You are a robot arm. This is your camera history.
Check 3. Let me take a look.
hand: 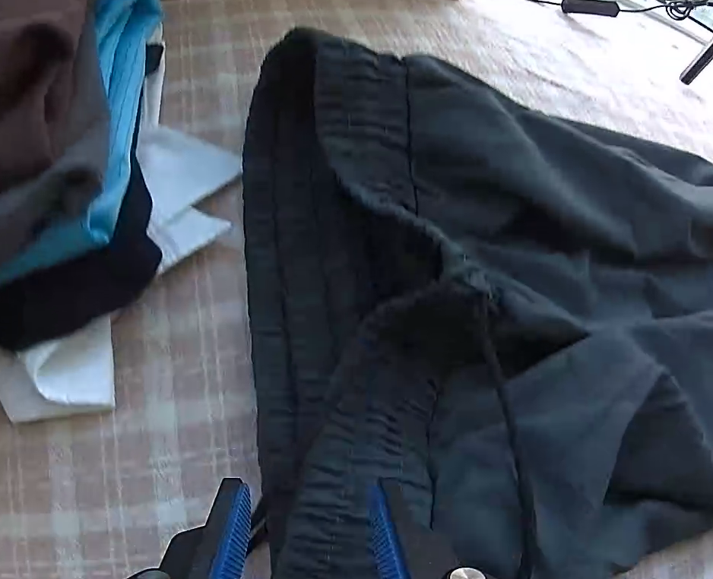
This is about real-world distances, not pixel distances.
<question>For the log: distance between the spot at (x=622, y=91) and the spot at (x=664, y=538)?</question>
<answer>35.5 cm</answer>
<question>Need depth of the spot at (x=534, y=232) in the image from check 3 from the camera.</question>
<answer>22.3 cm</answer>
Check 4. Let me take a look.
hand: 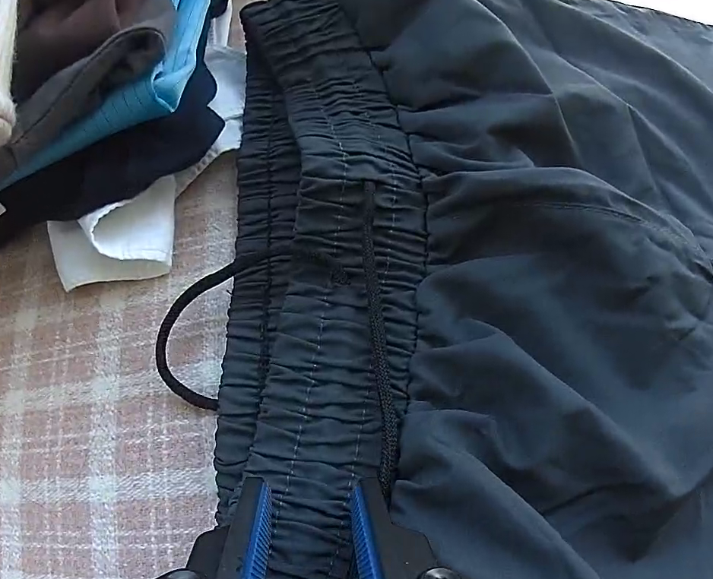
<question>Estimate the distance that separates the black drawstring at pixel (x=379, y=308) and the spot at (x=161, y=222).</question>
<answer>9.0 cm</answer>
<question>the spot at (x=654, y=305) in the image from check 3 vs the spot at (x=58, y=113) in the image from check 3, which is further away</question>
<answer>The spot at (x=654, y=305) in the image from check 3</answer>
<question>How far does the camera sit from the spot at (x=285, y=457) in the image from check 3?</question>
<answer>16.1 cm</answer>
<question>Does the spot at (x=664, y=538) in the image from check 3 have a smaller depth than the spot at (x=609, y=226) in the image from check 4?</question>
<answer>Nope</answer>
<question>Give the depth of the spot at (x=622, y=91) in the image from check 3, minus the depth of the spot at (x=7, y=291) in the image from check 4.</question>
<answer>17.8 cm</answer>
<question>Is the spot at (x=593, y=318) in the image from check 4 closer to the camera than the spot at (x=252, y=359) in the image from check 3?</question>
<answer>Yep</answer>
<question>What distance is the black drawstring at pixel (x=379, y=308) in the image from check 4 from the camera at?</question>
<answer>14.1 cm</answer>
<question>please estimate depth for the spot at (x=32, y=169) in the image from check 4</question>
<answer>15.0 cm</answer>
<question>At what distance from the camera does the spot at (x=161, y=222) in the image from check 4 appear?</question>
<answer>16.7 cm</answer>
